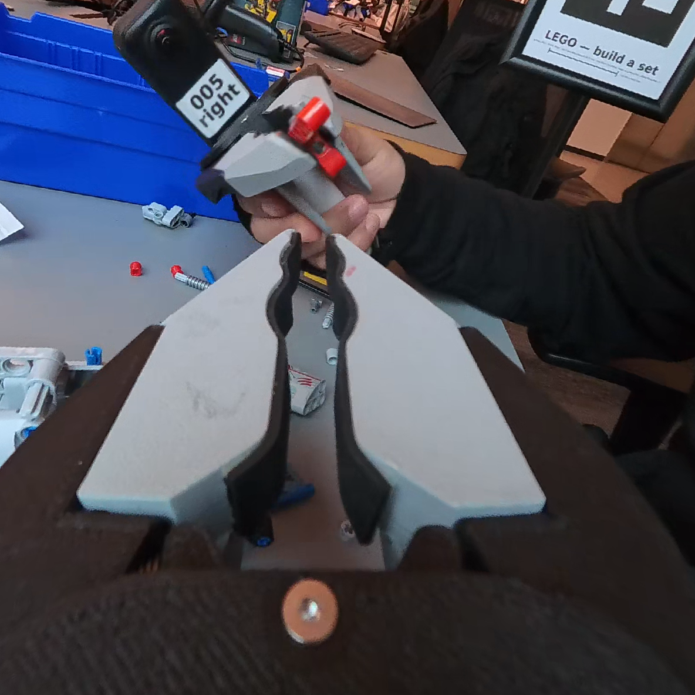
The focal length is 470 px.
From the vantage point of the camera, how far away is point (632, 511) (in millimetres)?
70

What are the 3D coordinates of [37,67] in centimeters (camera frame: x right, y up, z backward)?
(-21.8, 19.8, -29.3)

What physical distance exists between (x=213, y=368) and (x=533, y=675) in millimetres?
60

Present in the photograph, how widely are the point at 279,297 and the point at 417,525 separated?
0.053 meters

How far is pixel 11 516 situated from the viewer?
0.063 m

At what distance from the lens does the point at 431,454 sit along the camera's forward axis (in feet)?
0.245

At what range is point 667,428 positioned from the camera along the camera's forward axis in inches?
20.88

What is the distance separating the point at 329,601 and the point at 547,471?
3.7 cm

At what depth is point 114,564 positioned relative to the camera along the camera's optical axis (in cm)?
6.0

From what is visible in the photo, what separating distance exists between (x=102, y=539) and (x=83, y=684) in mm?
17

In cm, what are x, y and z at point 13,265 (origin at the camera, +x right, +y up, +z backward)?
(-21.4, 5.5, -28.4)

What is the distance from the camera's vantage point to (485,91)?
3.478 feet

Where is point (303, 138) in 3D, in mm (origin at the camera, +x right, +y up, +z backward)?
(-16, 76, -158)

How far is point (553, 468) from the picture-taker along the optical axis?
7.4 cm

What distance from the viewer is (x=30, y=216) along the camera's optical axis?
32.7cm

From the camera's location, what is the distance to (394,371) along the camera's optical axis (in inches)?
3.42
